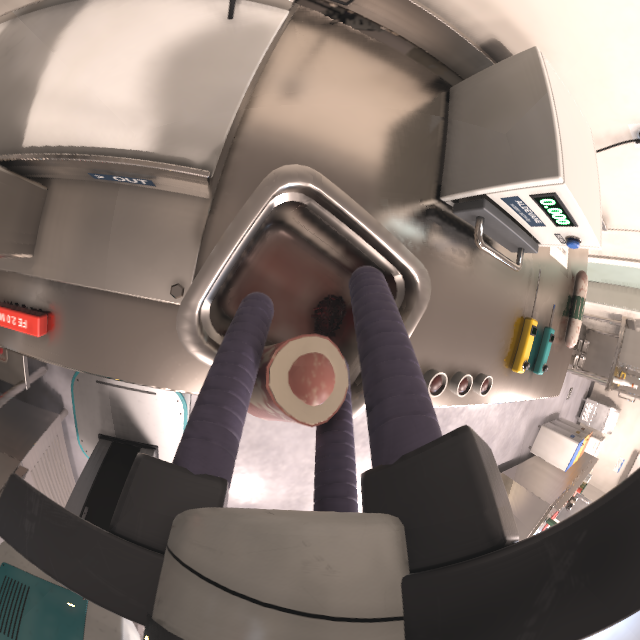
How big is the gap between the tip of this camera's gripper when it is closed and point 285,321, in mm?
160

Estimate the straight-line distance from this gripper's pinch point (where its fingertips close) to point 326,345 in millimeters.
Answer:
30

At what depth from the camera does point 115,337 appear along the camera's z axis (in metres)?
0.236

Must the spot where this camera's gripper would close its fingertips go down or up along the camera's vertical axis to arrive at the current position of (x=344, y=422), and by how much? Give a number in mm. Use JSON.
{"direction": "down", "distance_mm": 47}

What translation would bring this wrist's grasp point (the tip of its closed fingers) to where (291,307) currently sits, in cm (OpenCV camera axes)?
(-3.0, -1.1, 15.5)

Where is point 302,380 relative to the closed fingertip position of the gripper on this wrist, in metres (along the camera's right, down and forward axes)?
(-0.006, 0.026, -0.038)

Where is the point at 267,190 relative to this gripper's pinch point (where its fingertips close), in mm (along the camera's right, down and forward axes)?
(-36, -87, 32)

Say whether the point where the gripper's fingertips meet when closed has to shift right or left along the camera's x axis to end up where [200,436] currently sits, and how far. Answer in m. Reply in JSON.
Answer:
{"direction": "left", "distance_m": 0.031}

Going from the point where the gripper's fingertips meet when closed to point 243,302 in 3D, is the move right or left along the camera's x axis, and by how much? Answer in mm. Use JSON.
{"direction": "left", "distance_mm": 34}

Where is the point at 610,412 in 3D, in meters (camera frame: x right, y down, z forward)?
(5.413, 1.724, 2.822)

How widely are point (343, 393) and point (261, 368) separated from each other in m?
0.037

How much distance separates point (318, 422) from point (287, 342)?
0.034m

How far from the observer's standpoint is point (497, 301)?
0.425 meters

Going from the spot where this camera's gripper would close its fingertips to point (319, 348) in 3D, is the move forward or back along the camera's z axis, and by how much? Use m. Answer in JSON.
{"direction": "back", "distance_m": 0.029}

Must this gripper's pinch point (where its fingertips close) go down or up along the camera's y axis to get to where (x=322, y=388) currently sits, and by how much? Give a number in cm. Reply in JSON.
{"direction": "down", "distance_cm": 3.0}

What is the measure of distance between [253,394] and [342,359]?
0.134 ft

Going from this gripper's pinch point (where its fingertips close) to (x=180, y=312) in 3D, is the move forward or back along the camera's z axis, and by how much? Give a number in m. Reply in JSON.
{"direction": "forward", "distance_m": 0.027}

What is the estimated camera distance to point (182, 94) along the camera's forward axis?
15.6 cm

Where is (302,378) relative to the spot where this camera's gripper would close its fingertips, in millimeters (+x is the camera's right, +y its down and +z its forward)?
(-6, 25, -38)

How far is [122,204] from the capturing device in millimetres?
209
